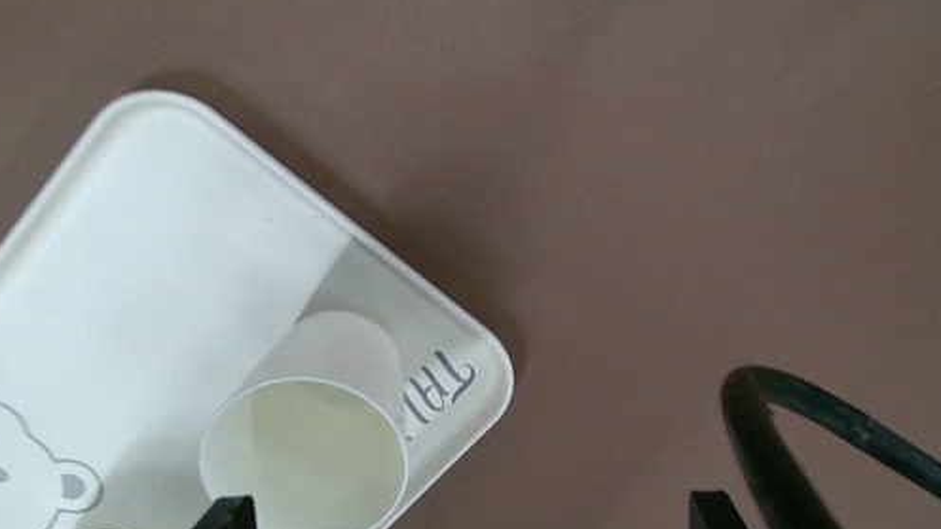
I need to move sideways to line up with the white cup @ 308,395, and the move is eight centimetres left.
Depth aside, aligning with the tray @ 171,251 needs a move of fourteen centimetres left and three centimetres up.
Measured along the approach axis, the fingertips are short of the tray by seventeen centimetres.
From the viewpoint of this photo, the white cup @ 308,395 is thirty-two centimetres away.
